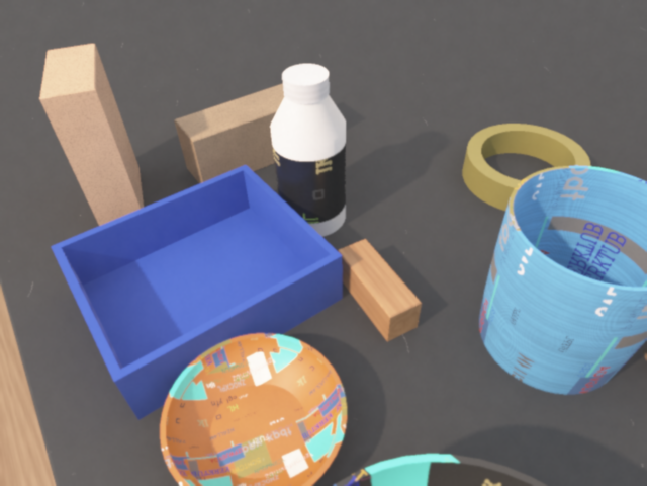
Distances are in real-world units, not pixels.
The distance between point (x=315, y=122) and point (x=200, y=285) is 14 cm.
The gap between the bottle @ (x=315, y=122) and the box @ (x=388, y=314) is 4 cm.
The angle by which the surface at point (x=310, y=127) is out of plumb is 29 deg.
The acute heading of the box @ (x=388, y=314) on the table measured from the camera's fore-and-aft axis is 27 deg.
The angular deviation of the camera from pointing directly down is 45 deg.
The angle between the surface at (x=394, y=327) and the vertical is 0 deg.
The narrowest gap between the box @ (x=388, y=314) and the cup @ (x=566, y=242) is 4 cm.
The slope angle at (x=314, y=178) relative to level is 90 deg.
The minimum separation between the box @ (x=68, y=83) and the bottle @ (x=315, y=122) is 11 cm.
